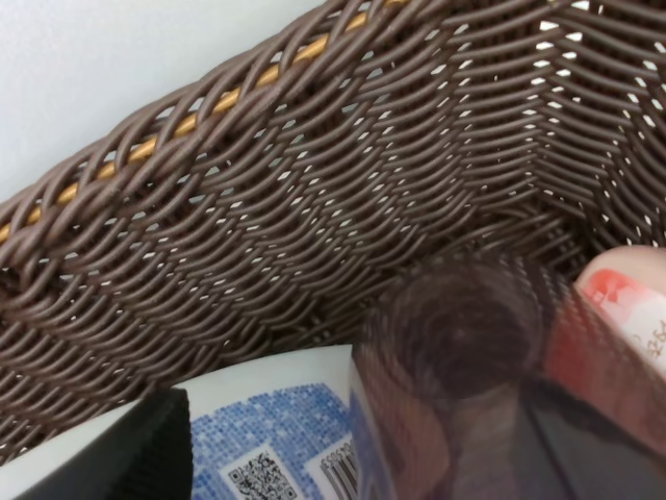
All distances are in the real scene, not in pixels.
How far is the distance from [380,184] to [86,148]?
8.0 cm

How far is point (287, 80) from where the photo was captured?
0.144m

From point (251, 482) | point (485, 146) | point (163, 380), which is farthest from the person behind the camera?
point (163, 380)

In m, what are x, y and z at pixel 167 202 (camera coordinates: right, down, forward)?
(-0.042, -0.011, 0.160)

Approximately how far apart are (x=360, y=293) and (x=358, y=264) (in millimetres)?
13

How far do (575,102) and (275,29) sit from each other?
100mm

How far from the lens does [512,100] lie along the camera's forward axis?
0.566 feet

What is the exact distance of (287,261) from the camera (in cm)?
19.5

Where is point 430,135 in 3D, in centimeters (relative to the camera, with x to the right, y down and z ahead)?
(2.7, -3.1, 17.7)

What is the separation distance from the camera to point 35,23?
0.185 meters

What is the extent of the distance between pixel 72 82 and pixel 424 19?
0.118 metres

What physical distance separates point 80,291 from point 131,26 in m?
0.083

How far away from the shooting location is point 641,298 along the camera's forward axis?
0.506ft

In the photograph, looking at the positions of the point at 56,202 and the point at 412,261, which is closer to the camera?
the point at 56,202

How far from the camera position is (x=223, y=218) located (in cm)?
17.2

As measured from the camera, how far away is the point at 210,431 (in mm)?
145

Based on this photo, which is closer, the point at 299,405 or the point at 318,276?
the point at 299,405

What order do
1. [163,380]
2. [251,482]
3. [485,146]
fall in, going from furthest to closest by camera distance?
[163,380], [485,146], [251,482]

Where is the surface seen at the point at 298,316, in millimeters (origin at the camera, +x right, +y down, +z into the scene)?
(-12, 23, 216)

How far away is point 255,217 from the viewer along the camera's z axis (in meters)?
0.176

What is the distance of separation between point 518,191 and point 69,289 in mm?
140

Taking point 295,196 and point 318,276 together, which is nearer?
point 295,196

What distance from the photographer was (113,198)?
151 millimetres
